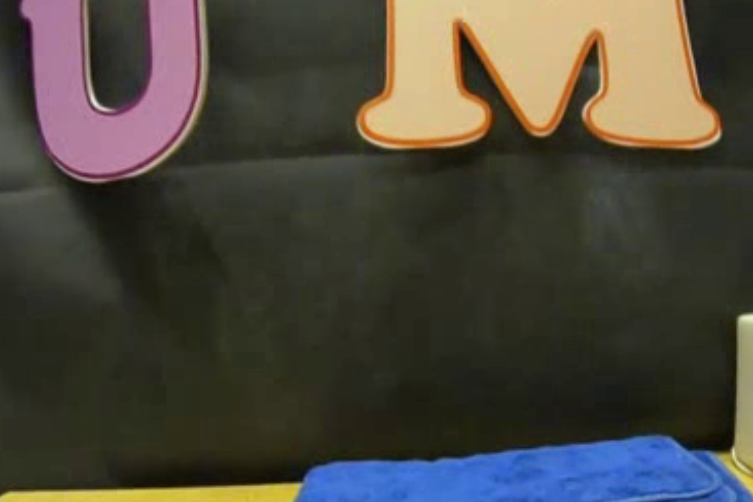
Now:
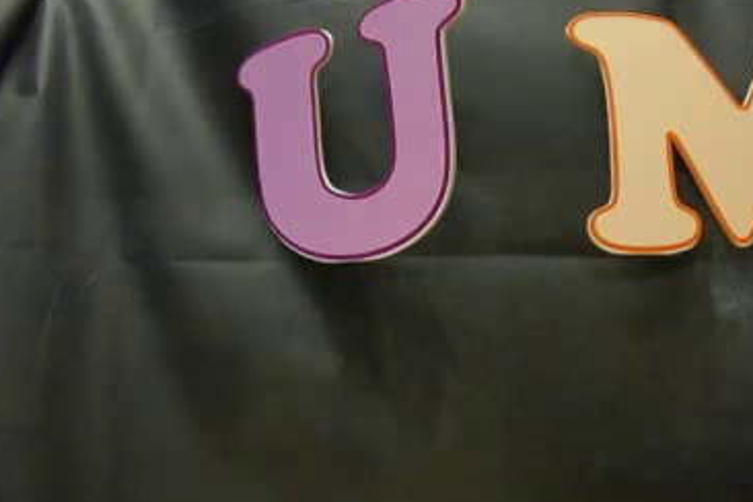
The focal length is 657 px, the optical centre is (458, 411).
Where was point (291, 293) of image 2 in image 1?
[68, 218]
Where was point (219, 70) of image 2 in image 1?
[3, 4]
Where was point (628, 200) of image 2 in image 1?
[404, 90]
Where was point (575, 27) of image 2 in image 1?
out of view
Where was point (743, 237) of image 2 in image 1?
[542, 126]
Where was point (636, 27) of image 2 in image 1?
out of view
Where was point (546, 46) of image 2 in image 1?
out of view
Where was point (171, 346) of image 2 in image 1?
out of view
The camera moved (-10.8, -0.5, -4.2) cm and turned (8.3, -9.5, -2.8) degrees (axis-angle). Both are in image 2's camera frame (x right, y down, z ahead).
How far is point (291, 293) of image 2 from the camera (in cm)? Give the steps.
In image 1: (68, 218)
Lens distortion: too large to triangulate
Depth by eye ≈ 66.4 cm
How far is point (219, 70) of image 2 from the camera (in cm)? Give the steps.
In image 1: (3, 4)
Lens distortion: too large to triangulate
Depth by eye ≈ 64.1 cm
